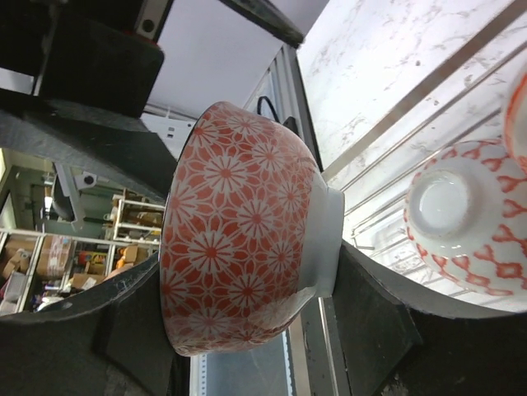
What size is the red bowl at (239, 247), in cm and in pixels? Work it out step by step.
Real span: about 9.1 cm
Opposite edges: (235, 350), (269, 120)
Span in pixels = sqrt((269 - 235)^2 + (350 - 120)^2) = 232 px
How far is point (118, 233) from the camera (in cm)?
386.3
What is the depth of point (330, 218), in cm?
12.5
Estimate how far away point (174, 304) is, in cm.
10.3
